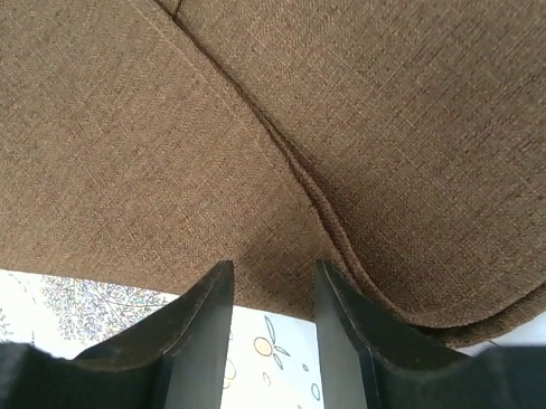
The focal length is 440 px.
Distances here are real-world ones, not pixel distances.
The spot at x=528, y=29 lies at a distance from the spot at x=189, y=396 of about 12.0 centimetres.
The real-world distance between the spot at x=489, y=74 and the spot at x=205, y=402 is approximately 11.1 centimetres.
The depth of the spot at x=489, y=74 is 11.9 centimetres.
Of the two, the spot at x=472, y=344 and the spot at x=205, y=402, the one nearest the camera is the spot at x=205, y=402.
Along the optical axis, the spot at x=297, y=167 is offset behind the spot at x=528, y=29 by 4.0 centimetres.
From the lens, the spot at x=189, y=396 is about 8.0 centimetres away.
The camera sees the spot at x=421, y=65 at a depth of 12.7 centimetres.
